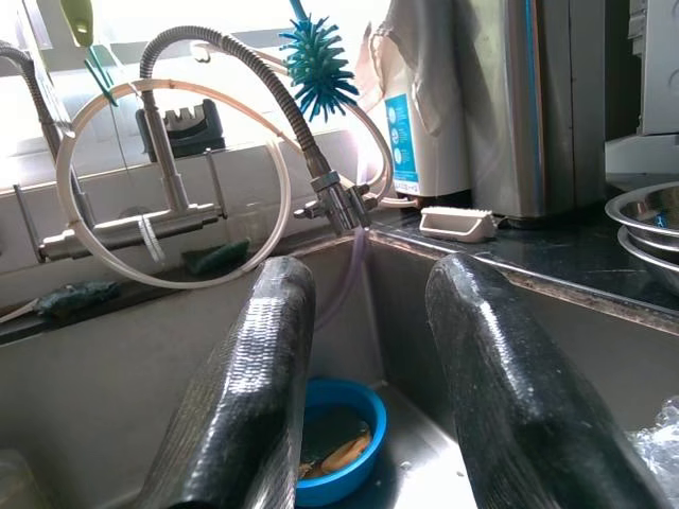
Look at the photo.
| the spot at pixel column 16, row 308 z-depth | 0.436 meters |
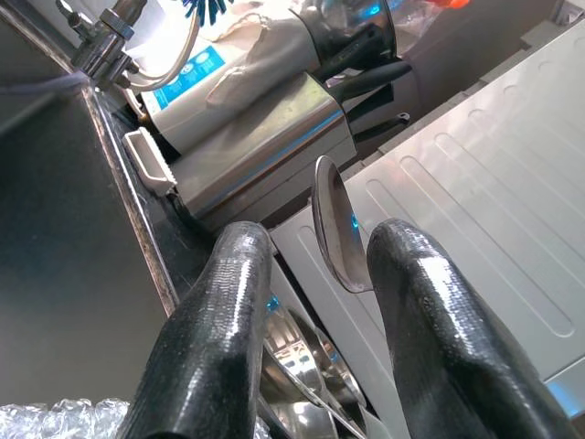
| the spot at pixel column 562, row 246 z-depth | 0.586 meters |
